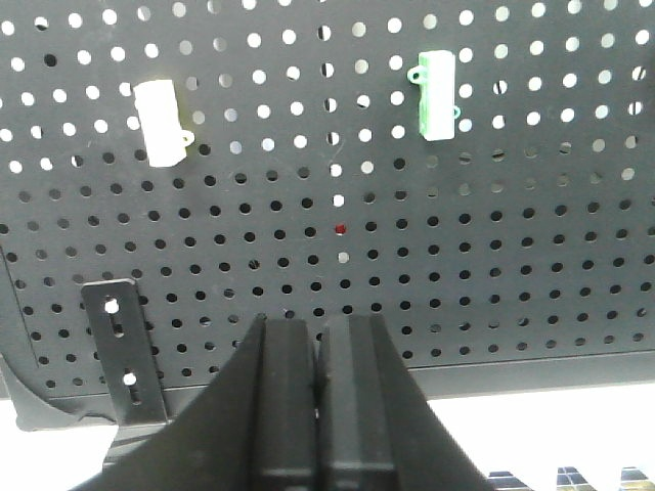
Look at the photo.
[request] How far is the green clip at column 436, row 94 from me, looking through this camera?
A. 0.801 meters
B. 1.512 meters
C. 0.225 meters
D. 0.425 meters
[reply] C.
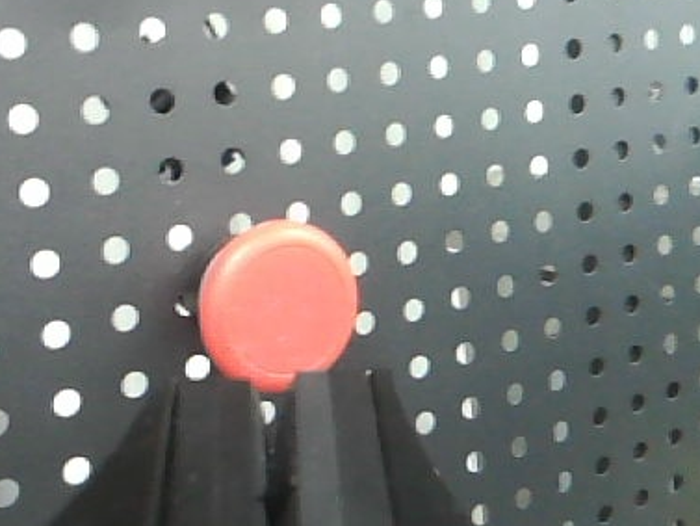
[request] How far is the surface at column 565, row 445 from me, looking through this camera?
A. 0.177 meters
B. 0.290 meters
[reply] B.
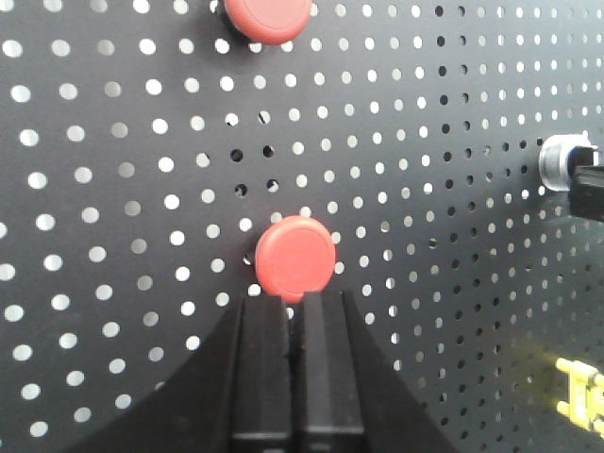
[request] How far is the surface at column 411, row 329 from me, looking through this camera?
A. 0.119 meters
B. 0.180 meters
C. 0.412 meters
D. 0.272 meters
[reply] D.
